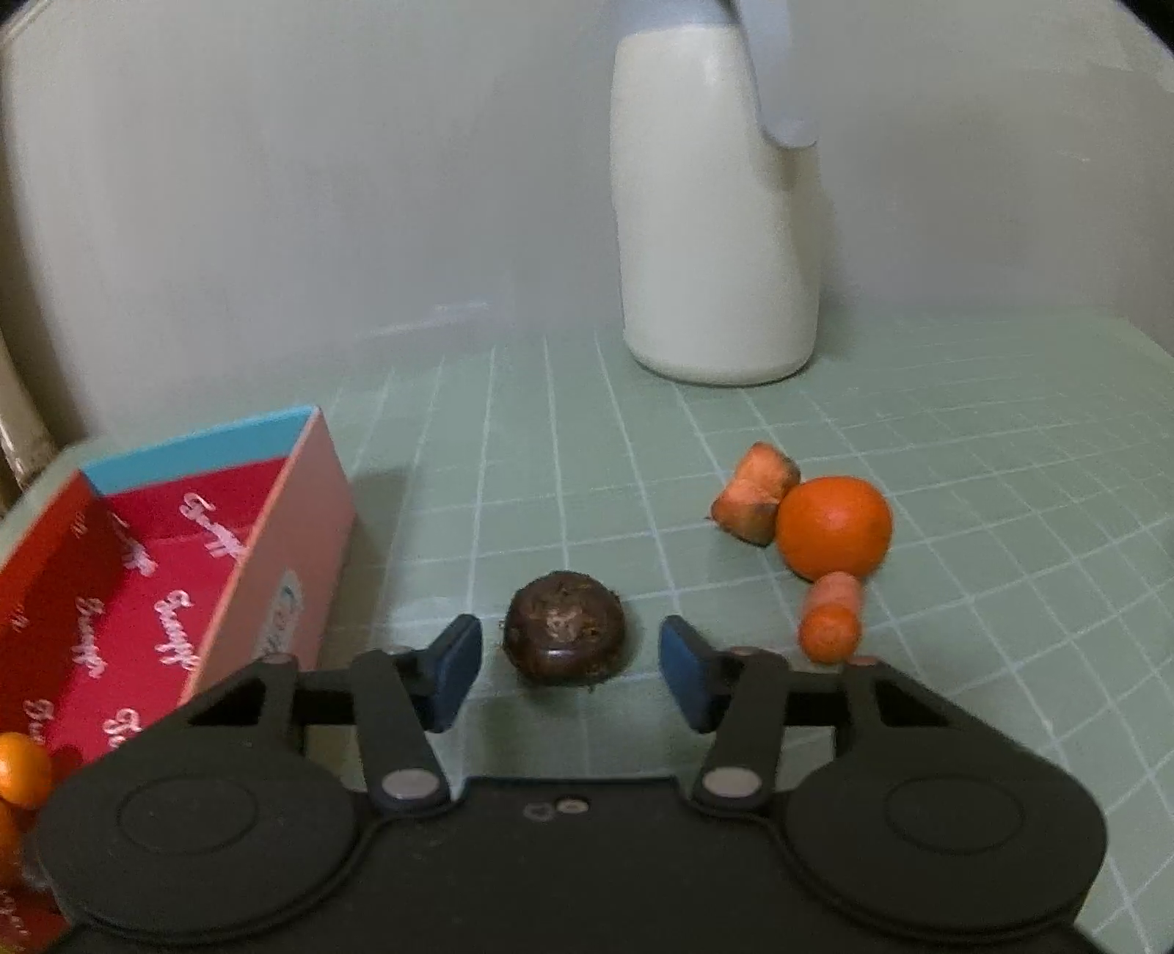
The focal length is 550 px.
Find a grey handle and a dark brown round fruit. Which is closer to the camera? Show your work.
Grey handle: pixel (783, 86), depth: about 17.3 cm
Dark brown round fruit: pixel (565, 637), depth: about 15.1 cm
Compare the depths: 15.1 < 17.3
Closer: dark brown round fruit
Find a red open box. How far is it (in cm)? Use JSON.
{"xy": [153, 579], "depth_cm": 21.4}
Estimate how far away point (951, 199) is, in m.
0.37
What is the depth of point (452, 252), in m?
0.39
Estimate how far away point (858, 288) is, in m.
0.42
